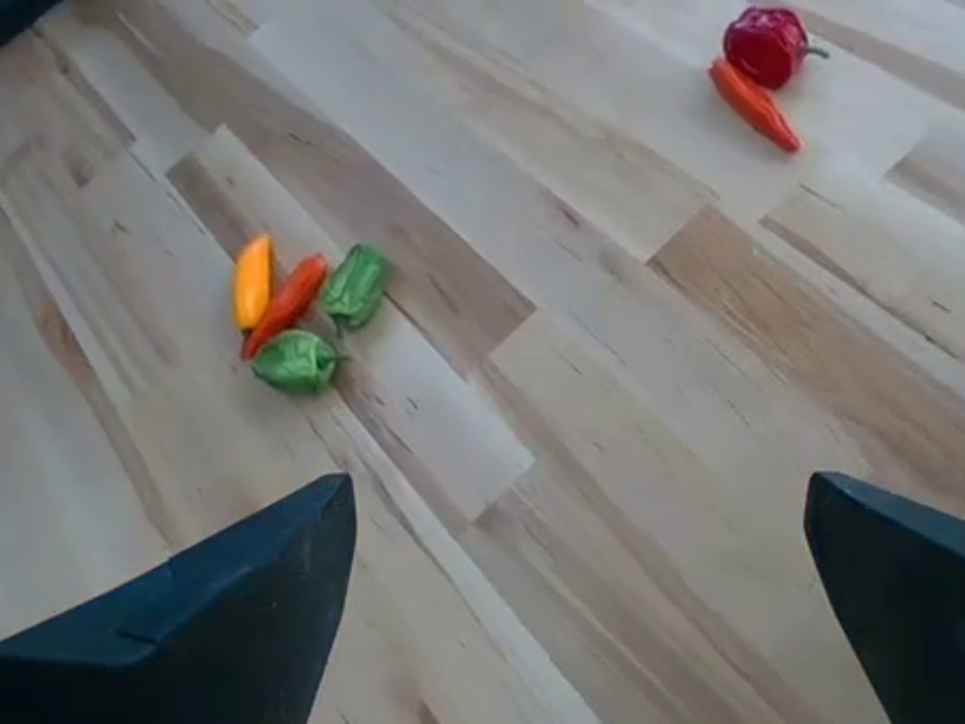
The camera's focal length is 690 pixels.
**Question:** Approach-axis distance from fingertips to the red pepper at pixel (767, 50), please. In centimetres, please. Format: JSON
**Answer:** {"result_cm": 22.9}

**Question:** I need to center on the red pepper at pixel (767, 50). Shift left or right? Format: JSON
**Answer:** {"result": "right"}

